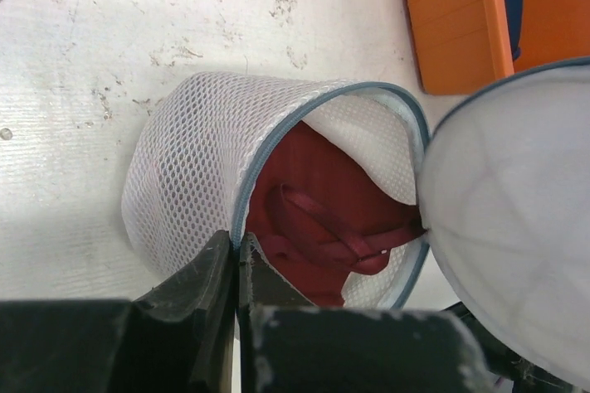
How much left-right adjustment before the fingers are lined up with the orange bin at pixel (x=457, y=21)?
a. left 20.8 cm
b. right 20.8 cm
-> b
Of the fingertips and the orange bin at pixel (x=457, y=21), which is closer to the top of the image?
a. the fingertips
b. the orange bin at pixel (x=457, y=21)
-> b
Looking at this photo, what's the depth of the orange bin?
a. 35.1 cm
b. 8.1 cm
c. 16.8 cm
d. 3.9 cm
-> a
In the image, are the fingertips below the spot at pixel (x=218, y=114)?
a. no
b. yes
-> b
